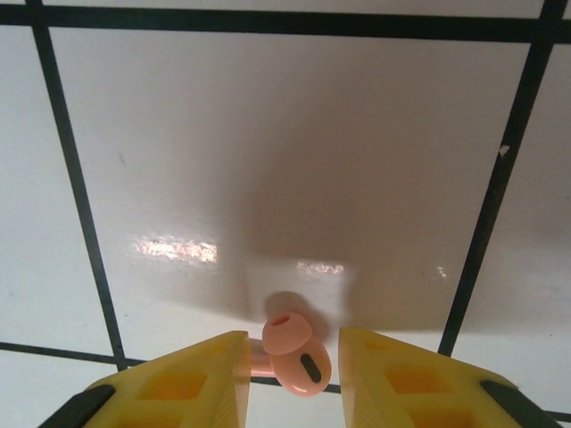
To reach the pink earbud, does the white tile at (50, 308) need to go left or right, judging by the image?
right

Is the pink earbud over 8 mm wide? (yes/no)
Yes

